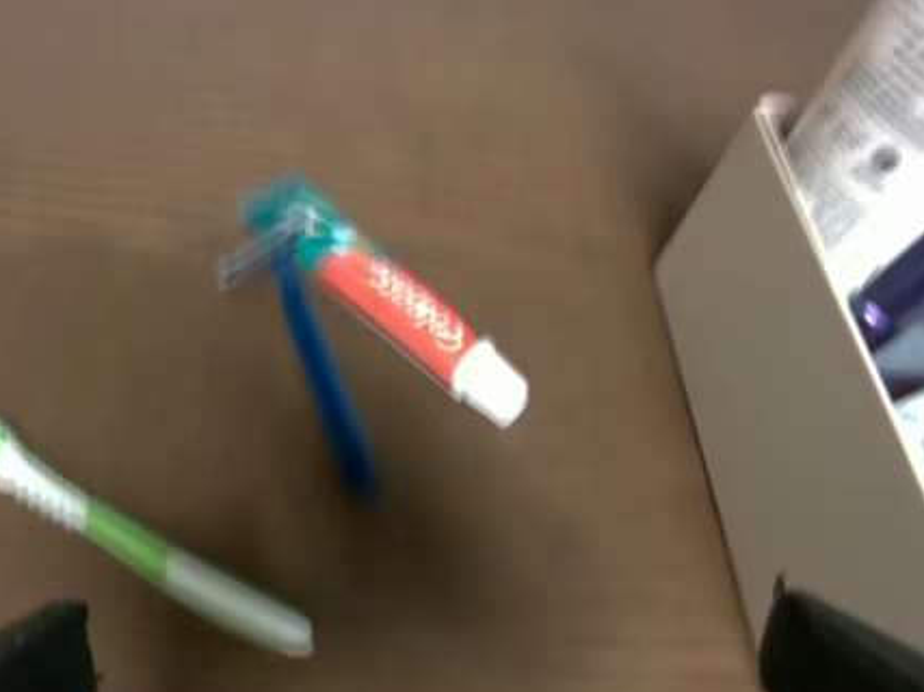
the Colgate toothpaste tube seen at <338, 256> width estimate: 1.0 inches.
